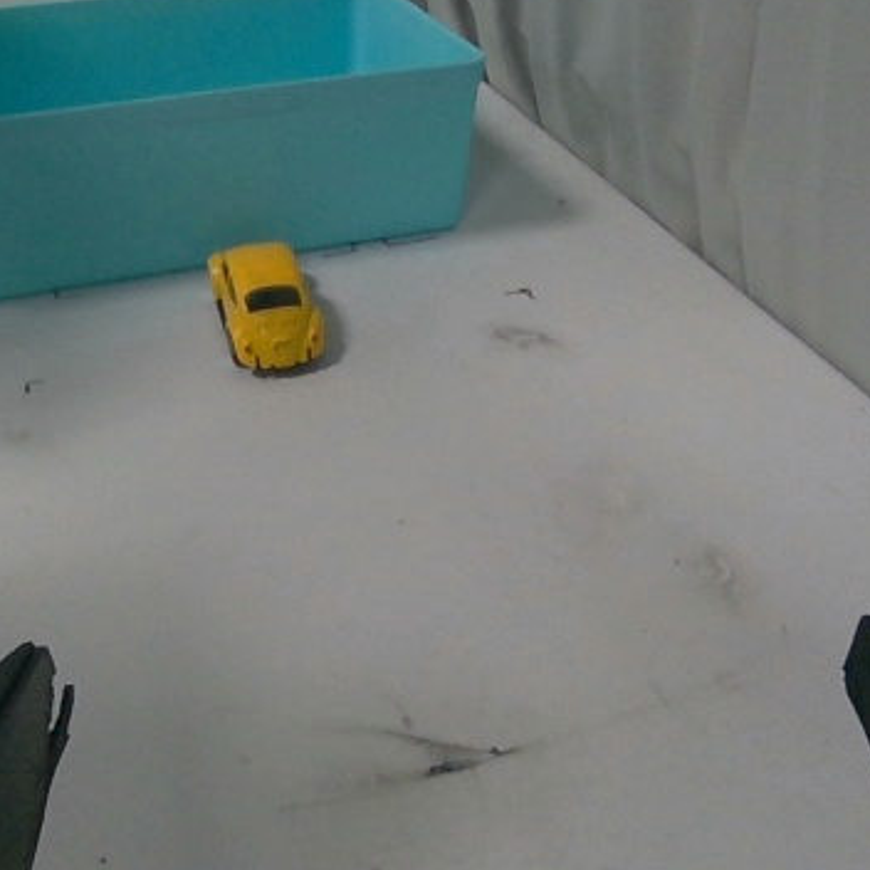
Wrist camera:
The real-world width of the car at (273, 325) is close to 4.7cm.
